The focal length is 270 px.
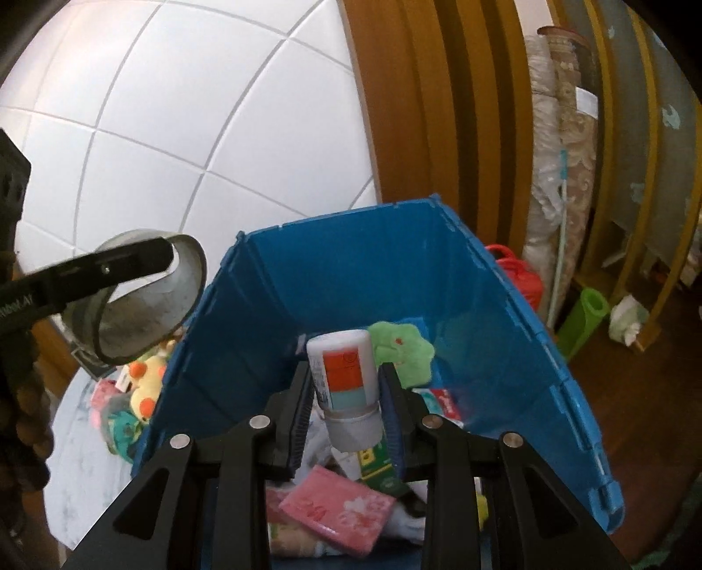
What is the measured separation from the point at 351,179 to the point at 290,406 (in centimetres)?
71.7

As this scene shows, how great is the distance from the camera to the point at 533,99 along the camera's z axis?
54.6 cm

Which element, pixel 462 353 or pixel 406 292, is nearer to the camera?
pixel 462 353

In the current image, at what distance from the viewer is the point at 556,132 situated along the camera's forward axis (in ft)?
1.94

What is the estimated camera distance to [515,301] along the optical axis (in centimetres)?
26.0

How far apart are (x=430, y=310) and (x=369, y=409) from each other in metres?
0.52

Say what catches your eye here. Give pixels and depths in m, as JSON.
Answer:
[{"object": "open blue crate", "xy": [360, 272], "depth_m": 0.588}, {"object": "green plush", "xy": [402, 349], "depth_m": 0.578}, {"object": "pink packet", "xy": [338, 511], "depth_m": 0.225}]

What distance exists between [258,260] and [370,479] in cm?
45.3

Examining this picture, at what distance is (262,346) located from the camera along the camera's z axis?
1.562ft

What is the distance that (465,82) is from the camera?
1.559 ft

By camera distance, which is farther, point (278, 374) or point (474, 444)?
point (278, 374)

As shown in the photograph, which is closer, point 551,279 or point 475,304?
point 475,304

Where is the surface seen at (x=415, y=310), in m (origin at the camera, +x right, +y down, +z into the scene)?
(0.153, 0.044, 0.654)

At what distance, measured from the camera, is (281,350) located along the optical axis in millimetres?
555

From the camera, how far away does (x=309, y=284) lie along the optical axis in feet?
1.96

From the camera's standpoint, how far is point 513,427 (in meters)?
0.25

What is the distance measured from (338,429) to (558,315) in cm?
135.6

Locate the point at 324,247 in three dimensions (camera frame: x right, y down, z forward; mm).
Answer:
(-59, -90, 550)
